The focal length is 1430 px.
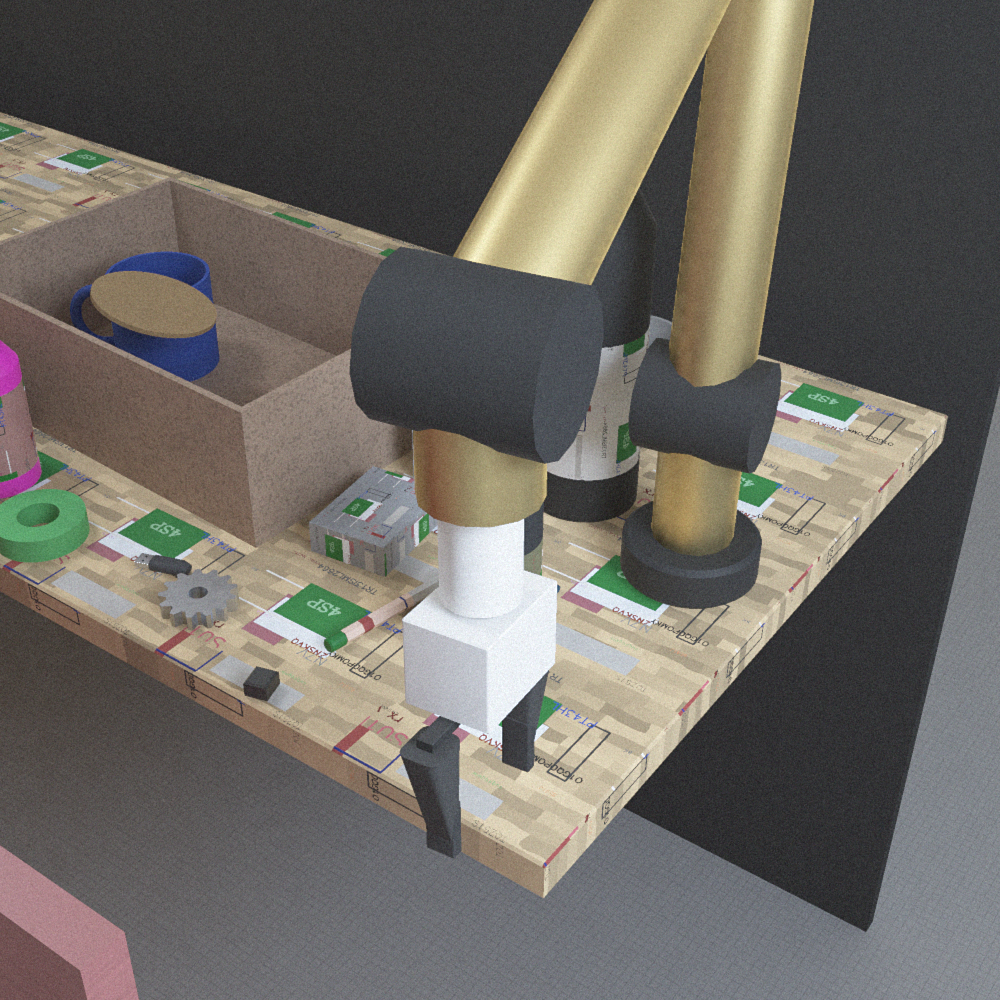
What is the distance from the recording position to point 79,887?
5.969 ft

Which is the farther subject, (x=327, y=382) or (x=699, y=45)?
(x=327, y=382)

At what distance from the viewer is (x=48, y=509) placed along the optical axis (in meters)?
1.111

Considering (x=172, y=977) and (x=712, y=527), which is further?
(x=172, y=977)

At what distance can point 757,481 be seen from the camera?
46.31 inches

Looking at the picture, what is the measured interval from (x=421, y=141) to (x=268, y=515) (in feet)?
2.183

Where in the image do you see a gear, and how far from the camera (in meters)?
[198,599], 1.023 meters

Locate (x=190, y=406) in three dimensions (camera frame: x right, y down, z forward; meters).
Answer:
(-0.230, -0.069, 1.065)

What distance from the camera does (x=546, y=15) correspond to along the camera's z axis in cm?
143.4

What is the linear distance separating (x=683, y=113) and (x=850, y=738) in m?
0.728

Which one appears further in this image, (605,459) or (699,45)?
(605,459)

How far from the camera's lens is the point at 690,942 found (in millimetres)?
1758

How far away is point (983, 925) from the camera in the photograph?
1.783 metres

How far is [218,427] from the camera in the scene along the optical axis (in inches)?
41.48

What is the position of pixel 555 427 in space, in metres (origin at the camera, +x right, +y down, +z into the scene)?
(0.023, -0.031, 0.607)

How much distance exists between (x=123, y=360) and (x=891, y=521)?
79.5 cm

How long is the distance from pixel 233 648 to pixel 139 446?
0.226 meters

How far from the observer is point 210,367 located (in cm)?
130.9
